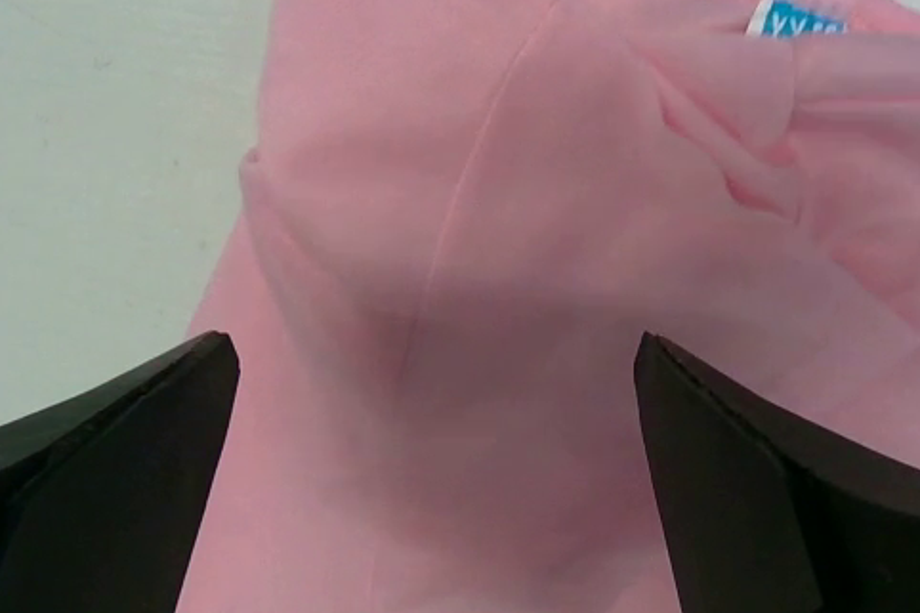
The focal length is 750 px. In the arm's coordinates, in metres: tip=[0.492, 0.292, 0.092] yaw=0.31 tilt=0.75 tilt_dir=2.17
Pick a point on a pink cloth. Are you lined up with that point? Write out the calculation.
Pink cloth: at (531, 155)
Where the gripper would land if lowered straight down: (500, 295)
Error right in the image ≈ 0.007 m
Error up in the image ≈ 0.039 m
Image right, in the arm's axes = (cos(yaw), sin(yaw)) = (cos(0.31), sin(0.31)) = (0.952, 0.305)
Image up, in the arm's axes = (-sin(yaw), cos(yaw)) = (-0.305, 0.952)
Move = error right * image right + error up * image up = 0.007 * (0.952, 0.305) + 0.039 * (-0.305, 0.952) = (-0.005, 0.039) m
Goal = tip + move = (0.492, 0.292) + (-0.005, 0.039) = (0.487, 0.331) m
Length of the move = sqrt((-0.005)^2 + 0.039^2) = 0.039 m
Lined up (within 0.02 m)? 0.039 >= 0.02, so no
